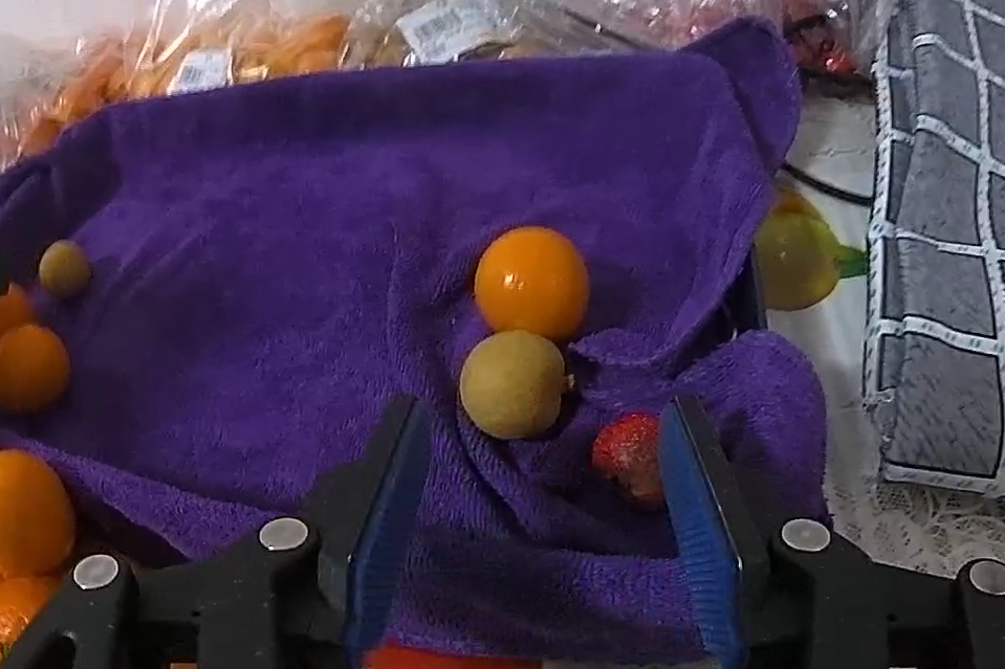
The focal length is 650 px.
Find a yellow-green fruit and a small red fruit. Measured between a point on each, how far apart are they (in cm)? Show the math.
Yellow-green fruit: at (514, 384), depth ≈ 15.4 cm
Small red fruit: at (630, 452), depth ≈ 13.9 cm
Gap in the image plane ≈ 3.0 cm
Depth gap = 15.4 - 13.9 = 1.5 cm
Distance = sqrt(gap in the image plane^2 + depth gap^2) = sqrt(3.0^2 + 1.5^2) = 3.4 cm
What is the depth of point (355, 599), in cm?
6.7
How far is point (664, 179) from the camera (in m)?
0.236
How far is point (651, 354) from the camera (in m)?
0.161
